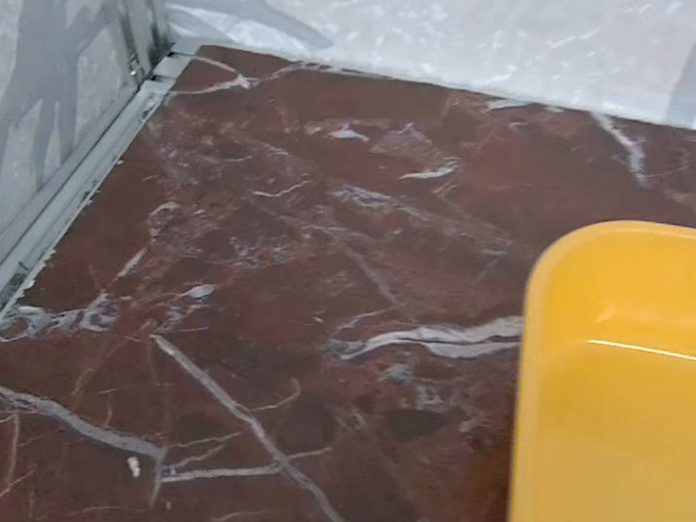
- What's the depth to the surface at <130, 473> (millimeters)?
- 275 millimetres
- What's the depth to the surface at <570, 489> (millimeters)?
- 270 millimetres
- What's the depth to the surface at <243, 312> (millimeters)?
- 328 millimetres
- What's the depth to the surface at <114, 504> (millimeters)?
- 267 millimetres
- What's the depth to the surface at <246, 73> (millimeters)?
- 455 millimetres
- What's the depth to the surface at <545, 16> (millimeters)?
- 433 millimetres
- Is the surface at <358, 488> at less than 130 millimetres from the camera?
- No
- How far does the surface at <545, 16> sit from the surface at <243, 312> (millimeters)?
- 270 millimetres
